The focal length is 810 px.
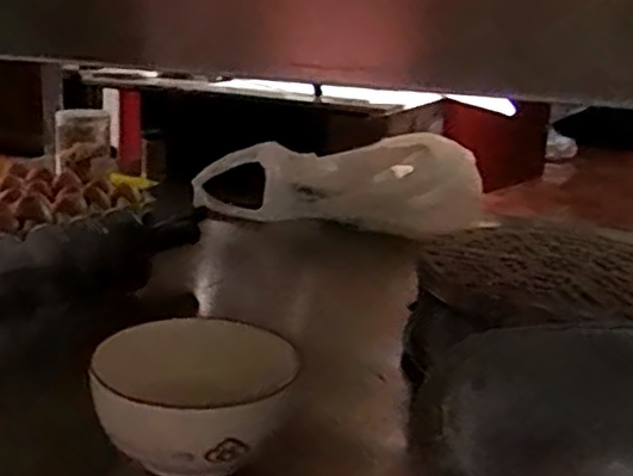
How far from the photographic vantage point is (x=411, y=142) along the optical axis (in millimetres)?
1154

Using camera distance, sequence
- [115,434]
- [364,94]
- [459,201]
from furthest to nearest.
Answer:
1. [364,94]
2. [459,201]
3. [115,434]

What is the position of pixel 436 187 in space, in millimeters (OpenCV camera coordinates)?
(163, -68, 1108)

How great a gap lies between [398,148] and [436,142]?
64mm

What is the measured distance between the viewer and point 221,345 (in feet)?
1.830

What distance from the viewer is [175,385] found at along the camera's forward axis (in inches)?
19.73

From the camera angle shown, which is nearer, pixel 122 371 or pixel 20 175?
pixel 122 371

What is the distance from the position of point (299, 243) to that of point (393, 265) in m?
0.147

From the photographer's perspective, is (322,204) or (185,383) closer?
(185,383)

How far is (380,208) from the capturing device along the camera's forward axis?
1134 millimetres

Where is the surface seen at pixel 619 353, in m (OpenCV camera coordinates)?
(0.201, 0.076, 0.558)

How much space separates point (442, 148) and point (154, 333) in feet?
2.150

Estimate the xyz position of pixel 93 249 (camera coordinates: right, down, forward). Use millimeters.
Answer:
(-229, 12, 823)

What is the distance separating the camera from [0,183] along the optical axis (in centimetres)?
105.3

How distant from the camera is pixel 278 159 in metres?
1.263

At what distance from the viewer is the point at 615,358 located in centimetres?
55.7

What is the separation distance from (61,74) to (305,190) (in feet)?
2.149

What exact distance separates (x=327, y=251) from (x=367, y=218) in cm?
7.4

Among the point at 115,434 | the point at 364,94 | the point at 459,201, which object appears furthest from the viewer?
the point at 364,94

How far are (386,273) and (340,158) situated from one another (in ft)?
0.704

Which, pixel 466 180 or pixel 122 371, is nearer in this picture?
pixel 122 371

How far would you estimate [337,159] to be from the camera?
1.225 meters

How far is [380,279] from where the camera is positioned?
1114 millimetres
